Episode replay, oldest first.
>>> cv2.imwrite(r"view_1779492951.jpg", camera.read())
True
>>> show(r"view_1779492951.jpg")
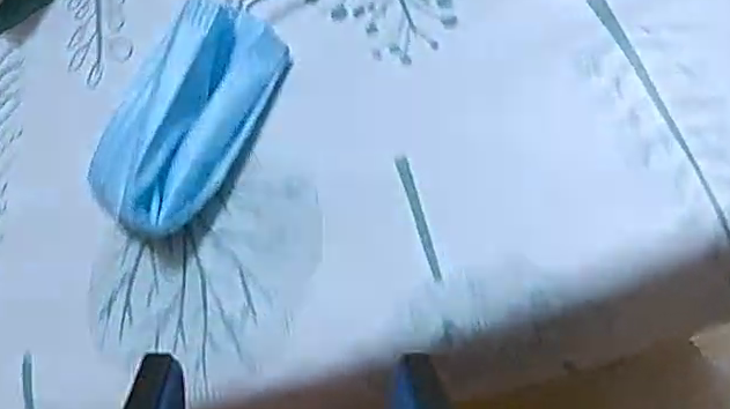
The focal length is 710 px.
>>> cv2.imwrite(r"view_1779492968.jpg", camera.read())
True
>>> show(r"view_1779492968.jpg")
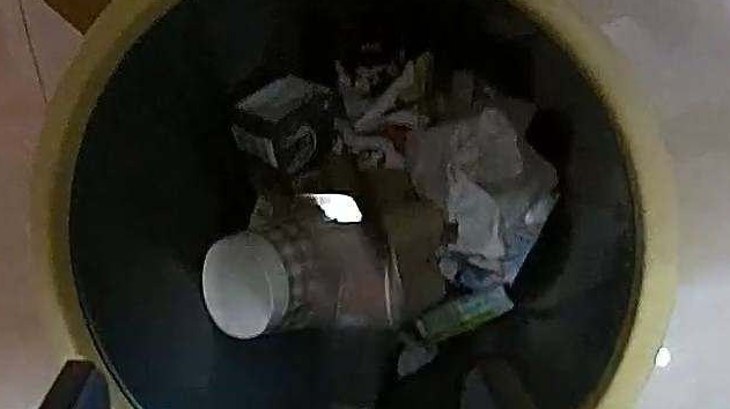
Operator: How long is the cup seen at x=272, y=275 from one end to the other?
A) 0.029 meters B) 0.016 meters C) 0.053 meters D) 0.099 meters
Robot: D
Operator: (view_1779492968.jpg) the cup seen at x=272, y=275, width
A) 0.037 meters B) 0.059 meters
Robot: B
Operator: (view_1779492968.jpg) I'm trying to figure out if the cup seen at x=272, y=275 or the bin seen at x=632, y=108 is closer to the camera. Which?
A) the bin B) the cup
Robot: A
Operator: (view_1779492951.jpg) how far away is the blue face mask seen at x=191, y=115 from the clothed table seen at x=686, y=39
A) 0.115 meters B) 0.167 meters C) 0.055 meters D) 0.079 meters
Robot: B
